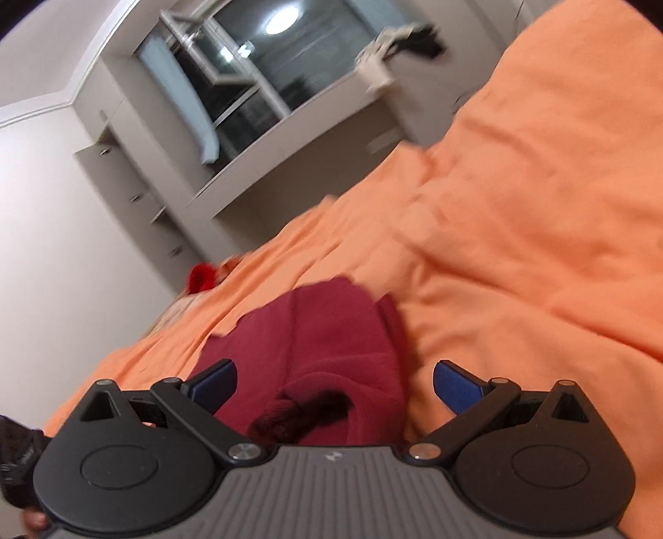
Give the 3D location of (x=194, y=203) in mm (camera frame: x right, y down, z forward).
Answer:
(-1002, -591, 1936)

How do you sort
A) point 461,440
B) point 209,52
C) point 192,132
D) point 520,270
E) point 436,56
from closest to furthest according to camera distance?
point 461,440
point 520,270
point 436,56
point 209,52
point 192,132

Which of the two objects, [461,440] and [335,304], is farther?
[335,304]

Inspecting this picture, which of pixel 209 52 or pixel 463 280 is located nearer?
pixel 463 280

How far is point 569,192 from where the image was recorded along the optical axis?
16.0 cm

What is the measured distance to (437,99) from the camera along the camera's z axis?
133.5cm

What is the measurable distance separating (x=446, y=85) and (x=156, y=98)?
213.8 cm

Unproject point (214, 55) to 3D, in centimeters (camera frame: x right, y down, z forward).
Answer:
(-91.3, -173.9, 167.0)

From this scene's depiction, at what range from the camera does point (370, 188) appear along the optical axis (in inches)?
20.59

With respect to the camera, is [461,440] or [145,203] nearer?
[461,440]

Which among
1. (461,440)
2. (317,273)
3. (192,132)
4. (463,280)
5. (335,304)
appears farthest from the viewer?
(192,132)

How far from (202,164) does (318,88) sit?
3.628 feet

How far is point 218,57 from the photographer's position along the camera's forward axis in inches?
67.40

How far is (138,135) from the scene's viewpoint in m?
1.690

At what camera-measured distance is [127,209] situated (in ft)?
6.317

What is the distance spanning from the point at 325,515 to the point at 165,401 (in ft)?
0.187

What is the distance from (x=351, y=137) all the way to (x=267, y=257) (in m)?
1.764

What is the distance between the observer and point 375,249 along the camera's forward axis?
302 mm

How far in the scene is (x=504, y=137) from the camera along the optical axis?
229 millimetres

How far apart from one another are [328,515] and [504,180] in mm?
243

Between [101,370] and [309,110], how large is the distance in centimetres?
159.1

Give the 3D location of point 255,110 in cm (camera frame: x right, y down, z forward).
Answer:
(-68.4, -149.0, 220.9)

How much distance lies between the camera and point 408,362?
19.0 centimetres
